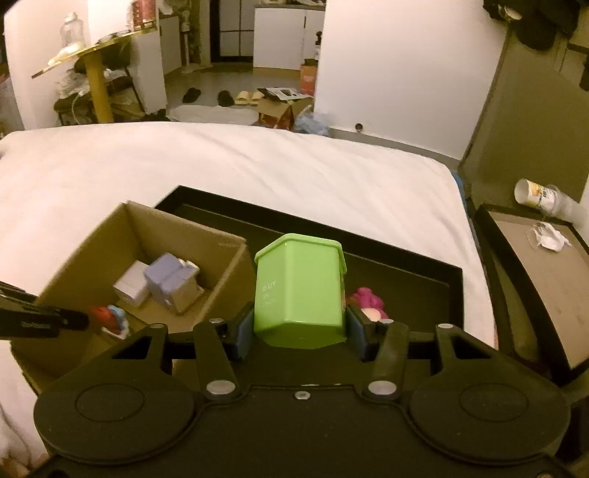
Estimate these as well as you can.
Measured from the camera, the box located at (92, 250) is 8.6 in away.
Between the tray located at (405, 264) and the green lidded container located at (300, 294), the greater distance from the camera belongs to the tray.
The pink doll located at (368, 300) sits 10.9 in from the camera.
Looking through the camera, the point at (237, 210) is about 14.8 in away.
Looking through the camera, the point at (140, 117) is about 57.6 in away.
